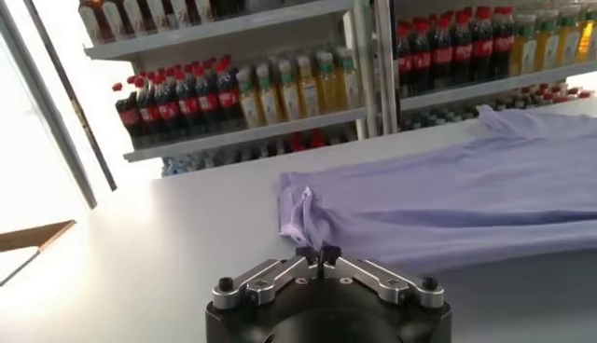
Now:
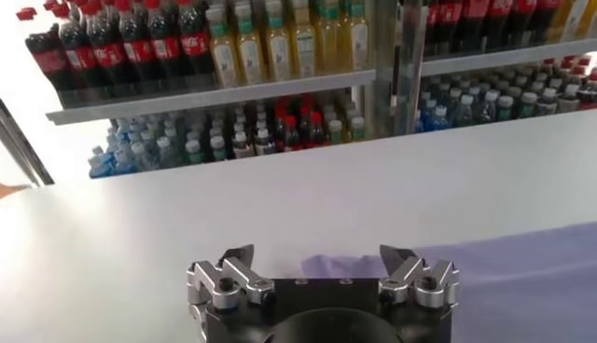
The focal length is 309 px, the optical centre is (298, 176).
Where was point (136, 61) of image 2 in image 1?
[187, 113]
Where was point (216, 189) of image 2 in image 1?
[239, 174]
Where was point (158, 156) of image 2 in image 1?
hidden
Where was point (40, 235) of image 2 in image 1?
[143, 200]
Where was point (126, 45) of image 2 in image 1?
[180, 102]
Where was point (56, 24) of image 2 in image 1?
[134, 92]
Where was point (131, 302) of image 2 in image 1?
[194, 217]
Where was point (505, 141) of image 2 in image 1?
[420, 138]
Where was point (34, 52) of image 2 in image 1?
[120, 112]
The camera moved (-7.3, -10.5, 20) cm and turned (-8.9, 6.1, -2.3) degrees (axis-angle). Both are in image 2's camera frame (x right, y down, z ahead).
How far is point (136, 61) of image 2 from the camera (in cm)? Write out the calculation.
In image 1: (187, 113)
Lens distortion: small
With the camera's turn undone = (187, 113) rotated by (8.9, -6.1, 2.3) degrees = (146, 51)
Disparity in x = 146 - 136 = 10 px
Pixels from centre = 146 - 298 = -152 px
Depth = (focal length * move right - pixels from centre * move ahead) / disparity = (309 * (-7.3) - (-152) * 20) / 10 = (-2255.7 - (-3040)) / 10 = 784.3 / 10 = 78.4 cm
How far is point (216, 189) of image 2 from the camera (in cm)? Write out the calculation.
In image 1: (239, 174)
Lens distortion: small
With the camera's turn undone = (239, 174) rotated by (8.9, -6.1, 2.3) degrees = (204, 122)
Disparity in y = 122 - 189 = -67 px
Pixels from centre = 122 - 176 = -54 px
Depth = (focal length * move down - pixels from centre * move ahead) / disparity = (309 * (-10.5) - (-54) * 20) / (-67) = (-3244.5 - (-1080)) / (-67) = -2164.5 / (-67) = 32.3 cm
